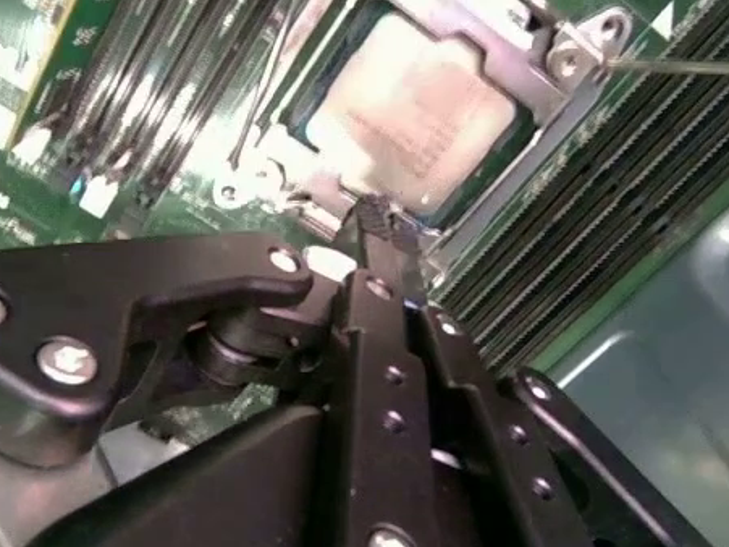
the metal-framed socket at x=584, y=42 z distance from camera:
0.163 m
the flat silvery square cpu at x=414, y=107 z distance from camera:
0.166 m
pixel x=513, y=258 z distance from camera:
0.196 m
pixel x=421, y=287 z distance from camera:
0.138 m
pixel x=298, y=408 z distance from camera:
0.088 m
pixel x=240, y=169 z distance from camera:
0.176 m
